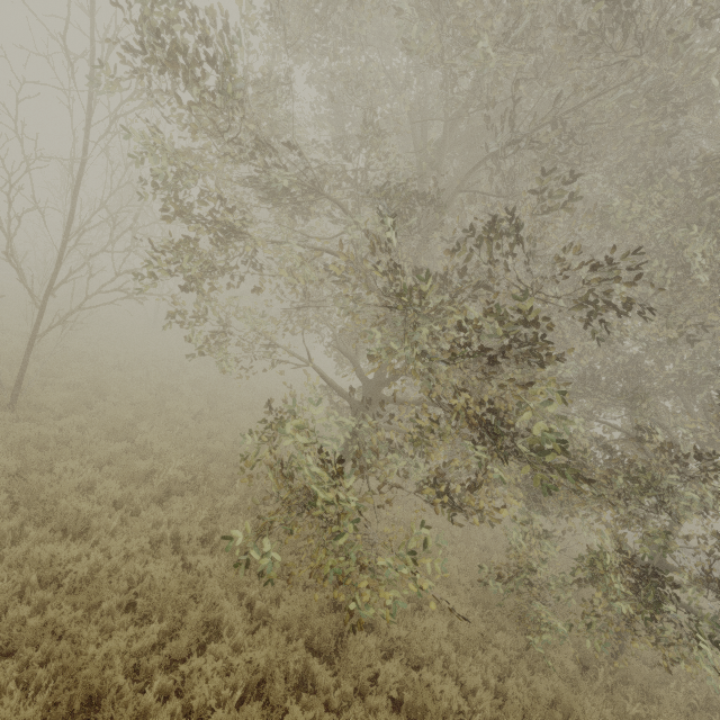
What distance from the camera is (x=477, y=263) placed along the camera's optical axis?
21.3 feet

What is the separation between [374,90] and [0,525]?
10.7 meters

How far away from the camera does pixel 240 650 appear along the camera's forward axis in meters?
5.40

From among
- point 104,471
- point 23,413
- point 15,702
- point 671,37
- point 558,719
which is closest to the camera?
point 15,702

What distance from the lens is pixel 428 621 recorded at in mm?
6812

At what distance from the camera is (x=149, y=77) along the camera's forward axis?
572 centimetres

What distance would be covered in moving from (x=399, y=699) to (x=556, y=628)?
3.00 meters

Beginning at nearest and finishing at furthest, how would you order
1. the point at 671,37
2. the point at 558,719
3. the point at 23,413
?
the point at 671,37
the point at 558,719
the point at 23,413

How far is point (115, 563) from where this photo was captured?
6094 millimetres

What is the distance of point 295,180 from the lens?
7.04 m

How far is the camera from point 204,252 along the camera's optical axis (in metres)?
6.91

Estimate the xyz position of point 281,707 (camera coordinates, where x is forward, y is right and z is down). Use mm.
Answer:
(5105, -1109, 4922)

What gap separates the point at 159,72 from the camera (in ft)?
16.6

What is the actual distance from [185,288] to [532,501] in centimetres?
929

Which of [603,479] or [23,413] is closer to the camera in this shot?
[603,479]

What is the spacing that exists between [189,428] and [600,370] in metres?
12.4

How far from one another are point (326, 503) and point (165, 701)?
3197mm

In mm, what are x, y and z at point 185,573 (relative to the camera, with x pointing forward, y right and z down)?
(6340, -3081, 3754)

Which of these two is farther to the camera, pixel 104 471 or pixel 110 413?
pixel 110 413

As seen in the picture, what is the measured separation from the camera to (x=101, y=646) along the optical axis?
4.79 meters

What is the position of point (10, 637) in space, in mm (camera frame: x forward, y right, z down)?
(4559, -4423, 3512)

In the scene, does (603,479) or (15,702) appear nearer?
(15,702)

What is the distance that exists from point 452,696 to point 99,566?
6.17 metres
